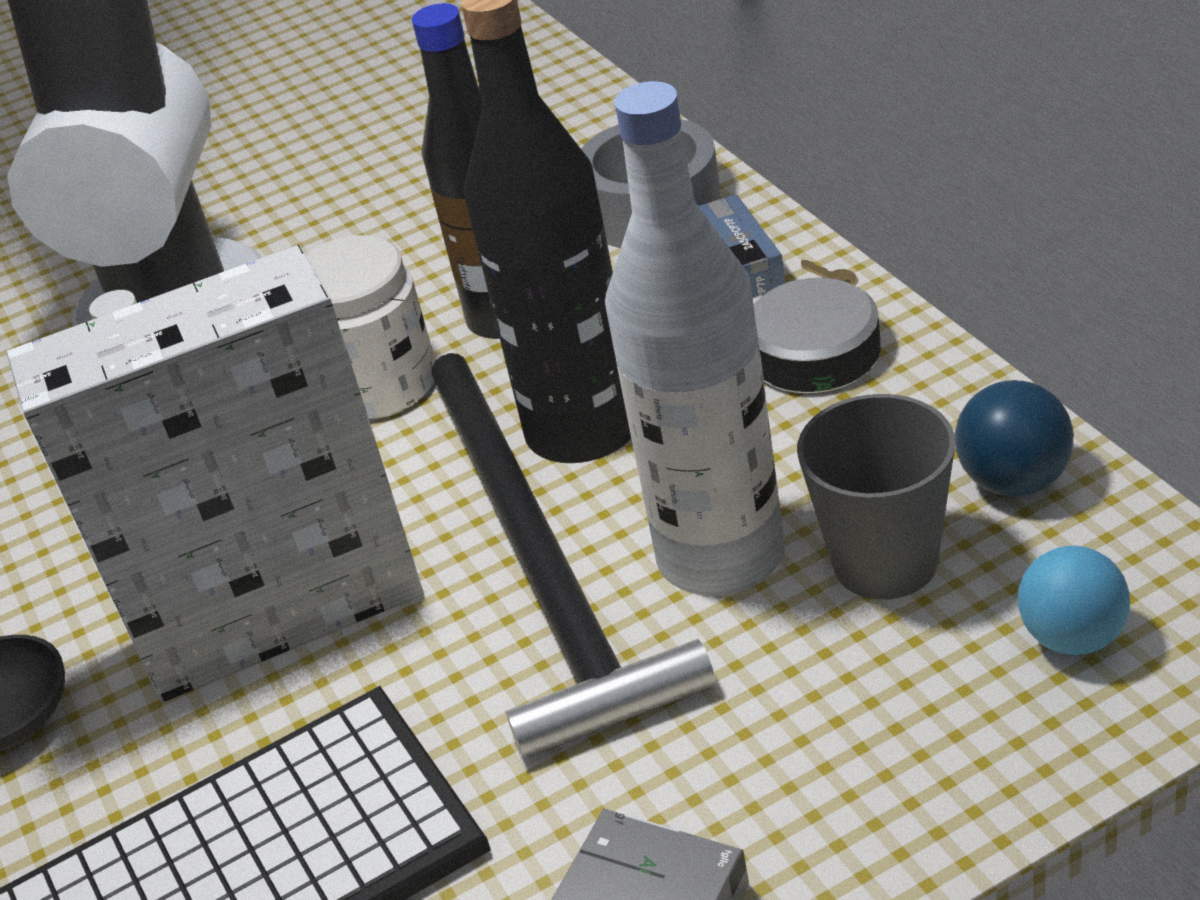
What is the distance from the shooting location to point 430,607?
1061 mm

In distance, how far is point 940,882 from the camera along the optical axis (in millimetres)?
863

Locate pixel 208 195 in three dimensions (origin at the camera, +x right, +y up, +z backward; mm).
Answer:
(-316, 205, -1463)

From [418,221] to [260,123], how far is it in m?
0.24

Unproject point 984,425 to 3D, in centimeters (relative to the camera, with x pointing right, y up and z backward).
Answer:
(21.5, 1.4, -101.6)

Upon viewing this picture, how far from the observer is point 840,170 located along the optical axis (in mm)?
2865

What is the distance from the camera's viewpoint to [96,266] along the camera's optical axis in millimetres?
1256

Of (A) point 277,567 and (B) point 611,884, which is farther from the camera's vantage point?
(A) point 277,567

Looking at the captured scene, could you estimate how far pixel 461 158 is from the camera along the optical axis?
1.16m

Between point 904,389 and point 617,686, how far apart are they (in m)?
0.31

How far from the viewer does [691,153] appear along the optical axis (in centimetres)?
133.2

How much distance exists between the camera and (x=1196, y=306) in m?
2.47

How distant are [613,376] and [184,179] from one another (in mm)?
328

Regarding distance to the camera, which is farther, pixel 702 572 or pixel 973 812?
pixel 702 572

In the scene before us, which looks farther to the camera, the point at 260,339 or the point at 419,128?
the point at 419,128

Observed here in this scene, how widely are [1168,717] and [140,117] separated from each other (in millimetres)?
727

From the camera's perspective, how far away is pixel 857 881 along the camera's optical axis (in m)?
0.87
